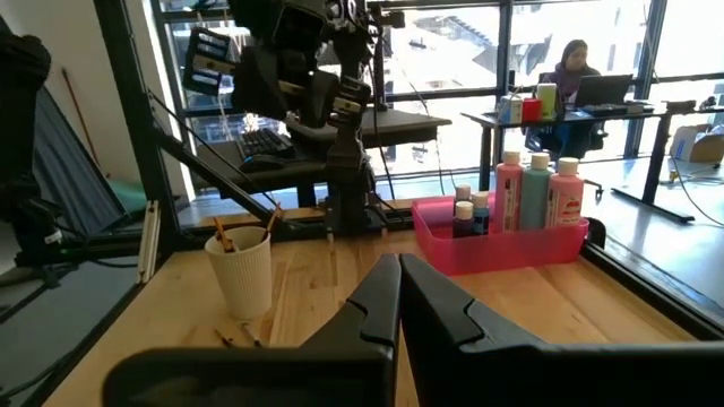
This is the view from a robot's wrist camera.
Query: In a y-up frame laid over the photo, is the y component of the offset vector from the white ribbed cup seen at 242,267 toward the teal squeeze bottle seen at 536,175 positive or negative?
Result: positive
Query: If the teal squeeze bottle seen at 536,175 were shoved straight toward the white ribbed cup seen at 242,267, which way would it slide in the camera's view, right or left?
Result: left
